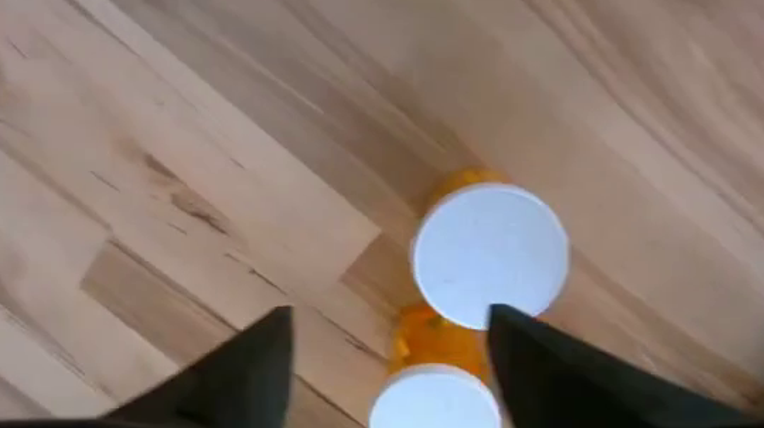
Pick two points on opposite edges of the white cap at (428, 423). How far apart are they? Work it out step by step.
Actual span ≈ 4.4 cm
Edges: (369, 423), (500, 423)
Span in the image = 500 − 369 = 131 px
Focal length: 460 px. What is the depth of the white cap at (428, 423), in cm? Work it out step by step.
Distance from the camera = focal length × actual span / span in the image = 460 × 4.4 / 131 = 15.5 cm
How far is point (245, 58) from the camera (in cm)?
19.3
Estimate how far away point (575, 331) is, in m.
0.207
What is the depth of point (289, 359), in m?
0.097
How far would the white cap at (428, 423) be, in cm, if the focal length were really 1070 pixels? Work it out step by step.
Distance from the camera = focal length × actual span / span in the image = 1070 × 4.4 / 131 = 35.9 cm
